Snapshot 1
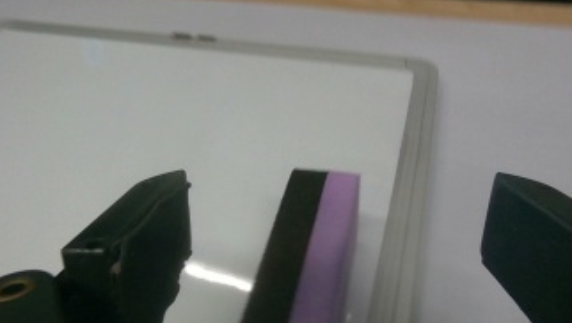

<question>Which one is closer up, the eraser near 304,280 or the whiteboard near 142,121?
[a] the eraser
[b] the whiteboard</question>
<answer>[a] the eraser</answer>
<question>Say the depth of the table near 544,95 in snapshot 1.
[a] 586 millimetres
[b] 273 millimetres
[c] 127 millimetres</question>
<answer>[b] 273 millimetres</answer>
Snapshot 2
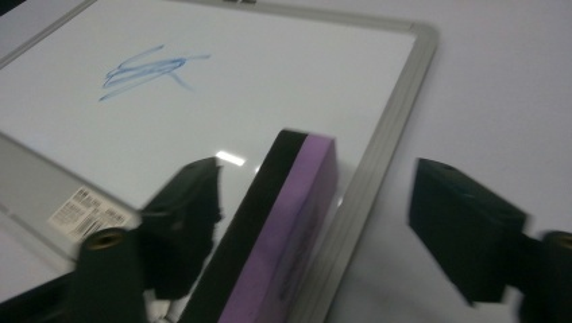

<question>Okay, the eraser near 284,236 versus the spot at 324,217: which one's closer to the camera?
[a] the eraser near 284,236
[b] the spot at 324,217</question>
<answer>[a] the eraser near 284,236</answer>
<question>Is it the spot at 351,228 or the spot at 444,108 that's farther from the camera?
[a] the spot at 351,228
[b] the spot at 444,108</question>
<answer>[b] the spot at 444,108</answer>
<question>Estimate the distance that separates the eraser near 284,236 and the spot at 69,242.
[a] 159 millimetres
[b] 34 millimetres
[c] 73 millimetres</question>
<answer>[a] 159 millimetres</answer>
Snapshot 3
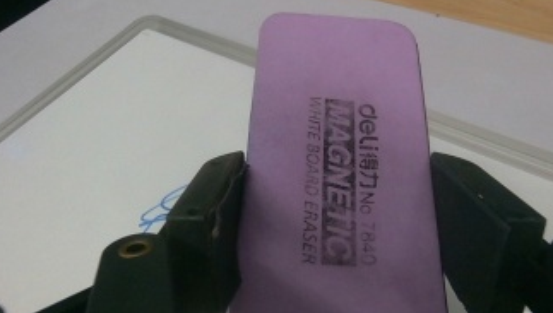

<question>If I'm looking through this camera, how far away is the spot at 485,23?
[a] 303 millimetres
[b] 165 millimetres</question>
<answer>[a] 303 millimetres</answer>
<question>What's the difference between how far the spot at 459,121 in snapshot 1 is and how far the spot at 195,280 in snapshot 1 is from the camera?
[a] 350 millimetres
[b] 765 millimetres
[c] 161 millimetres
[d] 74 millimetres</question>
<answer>[d] 74 millimetres</answer>
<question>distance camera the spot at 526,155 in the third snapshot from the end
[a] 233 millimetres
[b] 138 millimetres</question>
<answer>[a] 233 millimetres</answer>
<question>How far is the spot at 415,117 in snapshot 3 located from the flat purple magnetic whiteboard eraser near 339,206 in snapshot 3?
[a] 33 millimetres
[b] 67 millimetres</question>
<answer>[a] 33 millimetres</answer>
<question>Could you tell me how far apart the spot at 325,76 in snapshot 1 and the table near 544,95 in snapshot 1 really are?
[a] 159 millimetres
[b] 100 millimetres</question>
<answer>[a] 159 millimetres</answer>
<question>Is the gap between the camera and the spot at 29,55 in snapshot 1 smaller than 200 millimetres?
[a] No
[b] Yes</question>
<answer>[a] No</answer>
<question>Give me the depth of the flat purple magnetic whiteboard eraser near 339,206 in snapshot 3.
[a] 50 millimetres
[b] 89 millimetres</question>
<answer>[b] 89 millimetres</answer>
